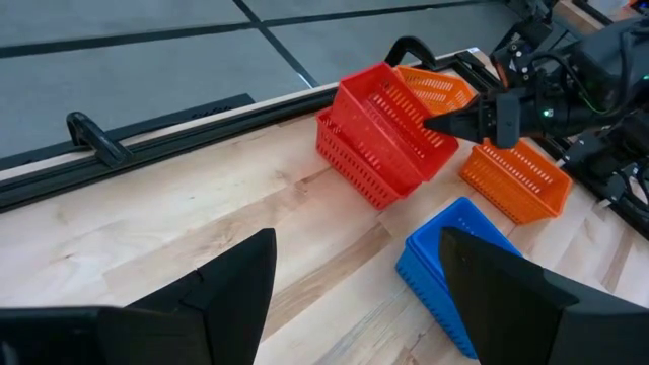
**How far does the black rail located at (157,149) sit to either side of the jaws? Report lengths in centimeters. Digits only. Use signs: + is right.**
-20.1

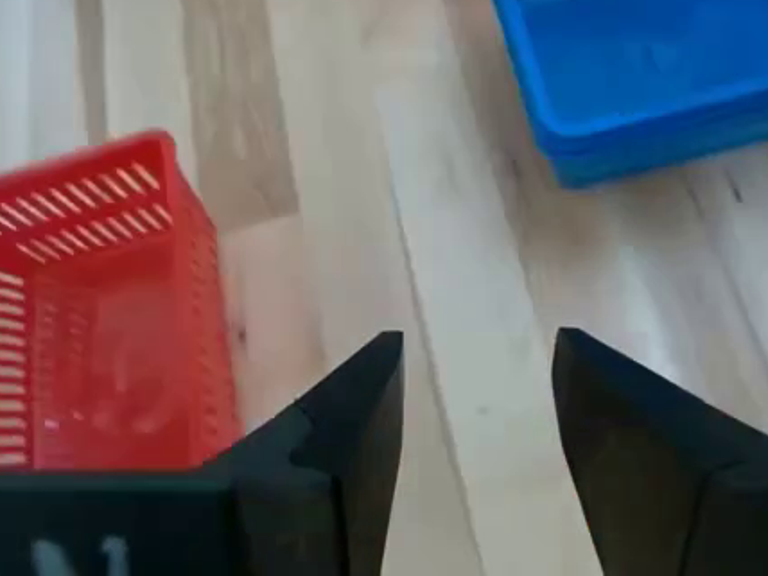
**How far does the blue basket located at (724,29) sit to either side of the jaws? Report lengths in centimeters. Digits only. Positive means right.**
12.6

